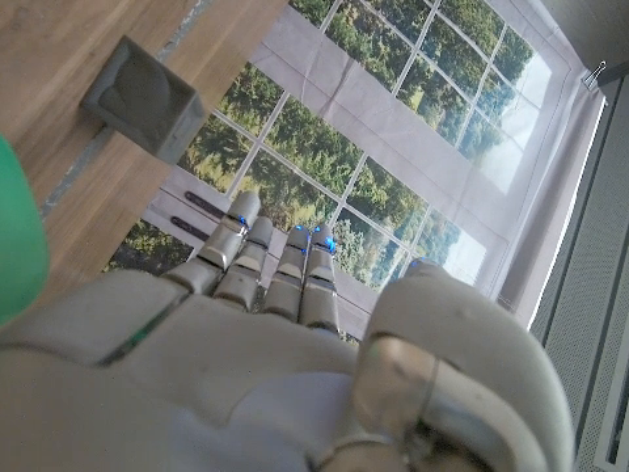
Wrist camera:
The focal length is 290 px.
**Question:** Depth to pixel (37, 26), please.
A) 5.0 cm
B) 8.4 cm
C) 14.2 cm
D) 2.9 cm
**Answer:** C

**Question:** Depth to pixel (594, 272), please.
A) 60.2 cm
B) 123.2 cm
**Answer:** B

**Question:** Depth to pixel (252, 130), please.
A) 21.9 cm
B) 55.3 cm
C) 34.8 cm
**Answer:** B

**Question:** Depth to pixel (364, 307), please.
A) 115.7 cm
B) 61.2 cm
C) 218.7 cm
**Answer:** B

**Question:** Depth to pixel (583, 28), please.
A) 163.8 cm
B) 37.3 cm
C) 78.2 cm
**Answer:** A

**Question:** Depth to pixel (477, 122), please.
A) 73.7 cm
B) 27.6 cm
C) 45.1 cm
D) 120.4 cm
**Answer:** A

